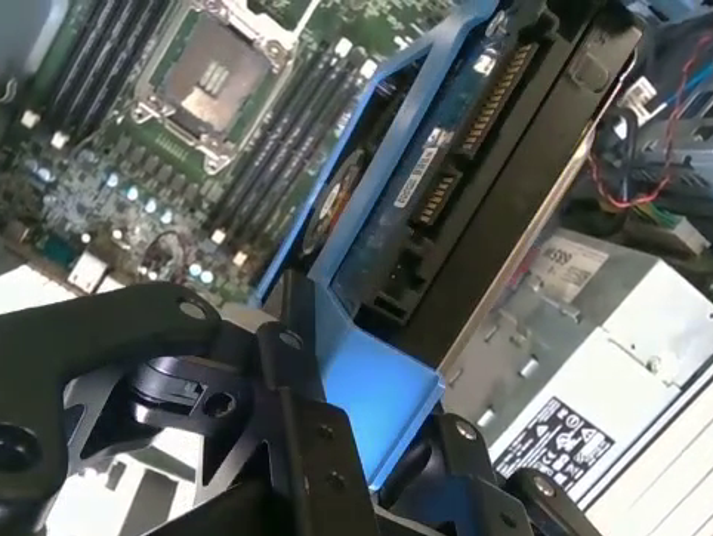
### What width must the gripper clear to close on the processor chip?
Around 49 mm across.

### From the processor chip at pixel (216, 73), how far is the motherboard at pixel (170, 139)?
~52 mm

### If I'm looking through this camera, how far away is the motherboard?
Somewhere near 390 mm.

